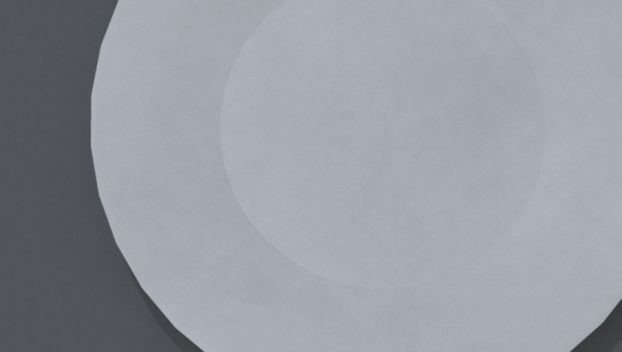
What's the depth of the surface at (x=530, y=329) in this frame, in millimeters?
Answer: 514 mm.
what is distance of the surface at (x=428, y=306) to the camera
Give it in millimeters.
Answer: 524 mm.
Straight-line distance, the surface at (x=395, y=279) to the surface at (x=550, y=245), in millimeters?
Answer: 54 mm.
please estimate depth for the surface at (x=550, y=245)
Give it in millimeters.
Answer: 525 mm.
